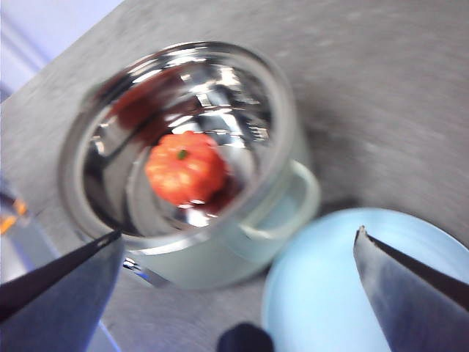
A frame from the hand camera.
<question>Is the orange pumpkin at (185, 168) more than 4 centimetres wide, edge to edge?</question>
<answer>yes</answer>
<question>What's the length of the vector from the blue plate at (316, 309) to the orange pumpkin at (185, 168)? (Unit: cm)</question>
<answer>~18.7 centimetres</answer>
